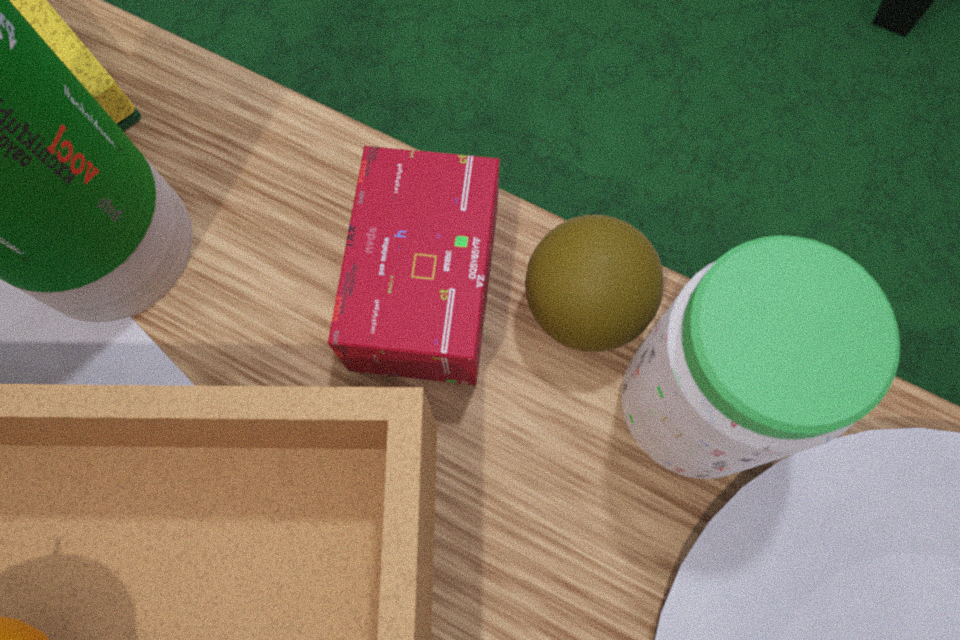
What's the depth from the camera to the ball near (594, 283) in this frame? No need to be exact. 278 millimeters.
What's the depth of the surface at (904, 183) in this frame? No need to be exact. 1207 millimeters.
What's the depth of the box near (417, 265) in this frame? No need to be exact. 289 millimeters.
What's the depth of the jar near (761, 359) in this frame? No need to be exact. 211 millimeters.
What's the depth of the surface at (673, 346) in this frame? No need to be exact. 232 millimeters.
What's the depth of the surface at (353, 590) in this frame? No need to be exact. 295 millimeters.
